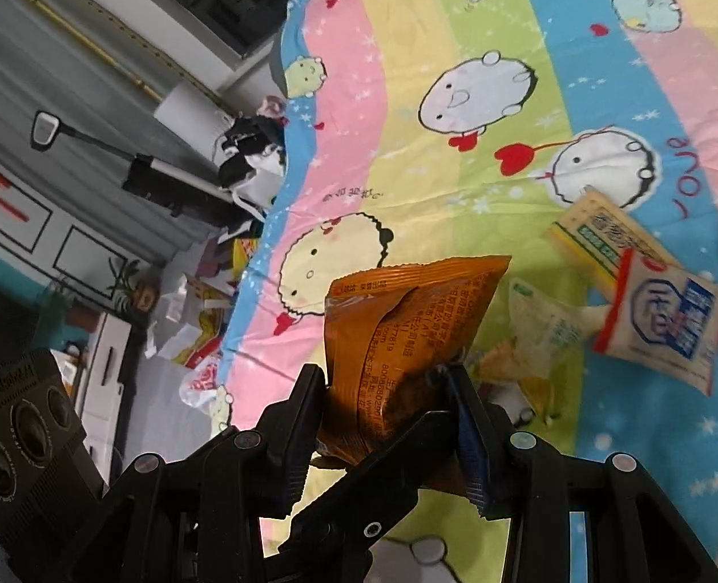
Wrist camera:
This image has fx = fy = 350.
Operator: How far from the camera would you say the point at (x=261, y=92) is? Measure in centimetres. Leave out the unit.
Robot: 113.8
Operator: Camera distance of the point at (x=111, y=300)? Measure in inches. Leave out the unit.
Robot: 74.1
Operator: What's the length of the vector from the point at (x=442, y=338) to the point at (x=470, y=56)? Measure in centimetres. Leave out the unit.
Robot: 47.5
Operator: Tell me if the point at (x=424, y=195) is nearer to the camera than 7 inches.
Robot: No
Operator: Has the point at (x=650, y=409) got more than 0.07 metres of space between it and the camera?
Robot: Yes
